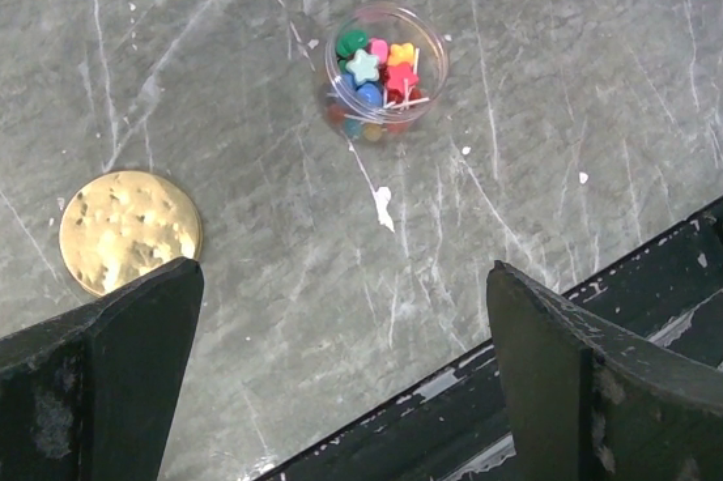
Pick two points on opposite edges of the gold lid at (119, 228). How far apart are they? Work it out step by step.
Physical span ~ 8.2 cm
Opposite edges: (61, 251), (191, 200)
Span in pixels = sqrt((191 - 61)**2 + (251 - 200)**2) = 140 px
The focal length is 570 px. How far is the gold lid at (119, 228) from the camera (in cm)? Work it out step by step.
Distance from the camera = focal length * physical span / span in pixels = 570 * 8.2 / 140 = 33.4 cm
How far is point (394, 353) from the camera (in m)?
0.395
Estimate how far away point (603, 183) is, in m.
0.471
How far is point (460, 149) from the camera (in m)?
0.440
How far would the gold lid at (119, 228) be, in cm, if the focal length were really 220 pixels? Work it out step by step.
Distance from the camera = focal length * physical span / span in pixels = 220 * 8.2 / 140 = 12.9 cm
